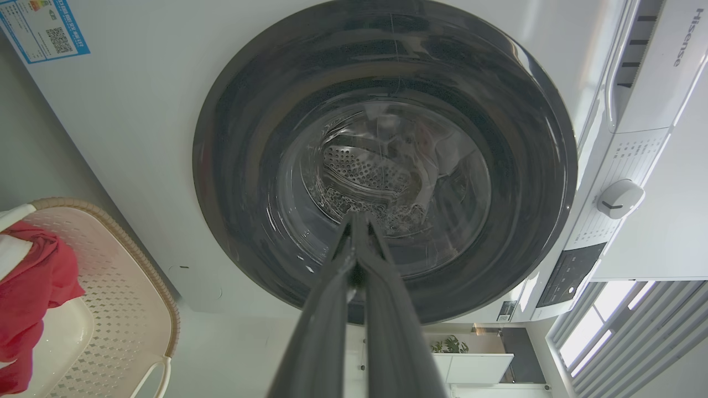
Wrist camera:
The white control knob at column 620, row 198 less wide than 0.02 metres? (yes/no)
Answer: No.
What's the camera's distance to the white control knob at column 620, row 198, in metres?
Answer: Around 0.298 metres.
